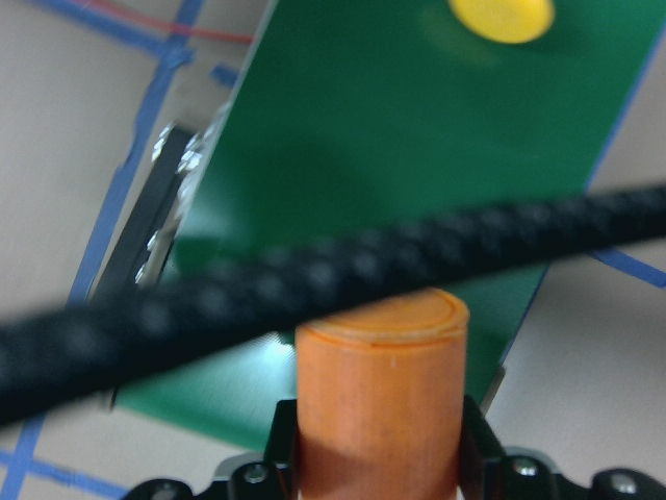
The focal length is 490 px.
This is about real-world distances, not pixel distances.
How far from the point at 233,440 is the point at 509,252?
0.136 metres

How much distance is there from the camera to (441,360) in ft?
0.397

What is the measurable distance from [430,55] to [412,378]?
0.443 ft

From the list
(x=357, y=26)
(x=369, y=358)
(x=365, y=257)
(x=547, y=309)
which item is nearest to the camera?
(x=369, y=358)

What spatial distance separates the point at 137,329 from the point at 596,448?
306mm

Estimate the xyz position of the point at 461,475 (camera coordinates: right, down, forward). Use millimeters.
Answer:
(32, 60, 129)

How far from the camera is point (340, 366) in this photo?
120 millimetres

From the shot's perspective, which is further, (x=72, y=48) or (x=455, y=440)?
(x=72, y=48)

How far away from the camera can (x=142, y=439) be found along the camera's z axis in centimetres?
29.1

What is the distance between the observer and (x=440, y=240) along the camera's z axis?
0.532 ft

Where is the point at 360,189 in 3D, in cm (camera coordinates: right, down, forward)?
(0.8, -2.6, 20.1)

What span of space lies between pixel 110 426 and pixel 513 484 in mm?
258

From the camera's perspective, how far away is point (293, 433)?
12.6 centimetres

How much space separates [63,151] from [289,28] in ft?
0.469

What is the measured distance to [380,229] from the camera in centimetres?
16.4

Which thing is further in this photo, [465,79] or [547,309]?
[547,309]

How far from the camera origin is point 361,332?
0.119 metres

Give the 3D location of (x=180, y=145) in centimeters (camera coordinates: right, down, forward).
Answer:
(-8.4, -5.5, 25.4)

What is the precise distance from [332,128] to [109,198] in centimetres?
13.7

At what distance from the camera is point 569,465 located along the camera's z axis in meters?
0.312

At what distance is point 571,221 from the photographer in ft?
0.593

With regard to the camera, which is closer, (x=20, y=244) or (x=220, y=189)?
(x=220, y=189)

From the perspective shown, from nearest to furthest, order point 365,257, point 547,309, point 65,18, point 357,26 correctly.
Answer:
point 365,257 < point 357,26 < point 65,18 < point 547,309
